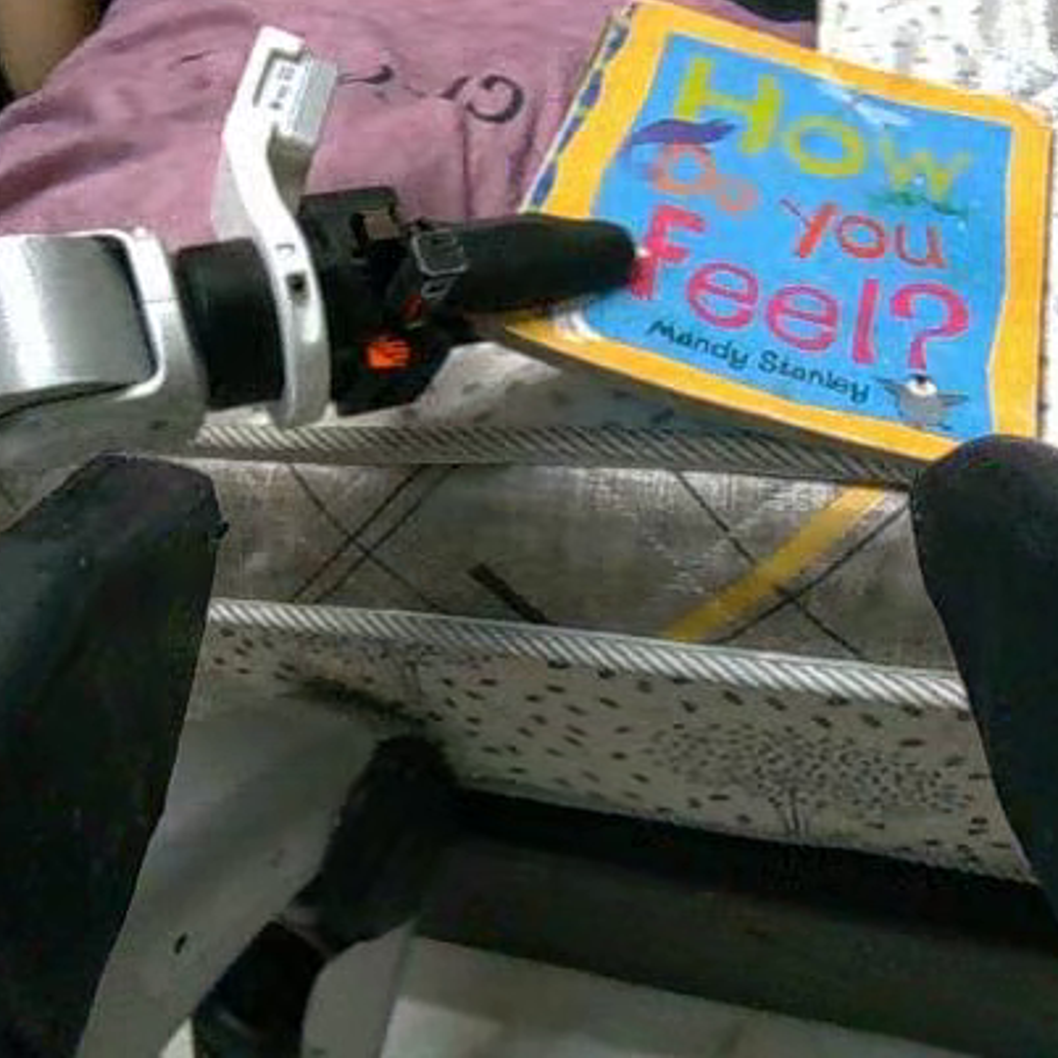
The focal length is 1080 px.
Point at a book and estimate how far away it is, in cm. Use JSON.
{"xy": [835, 217], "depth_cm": 35.6}
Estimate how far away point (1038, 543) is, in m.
0.079
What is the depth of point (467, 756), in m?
0.445
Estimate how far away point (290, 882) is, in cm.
37.4
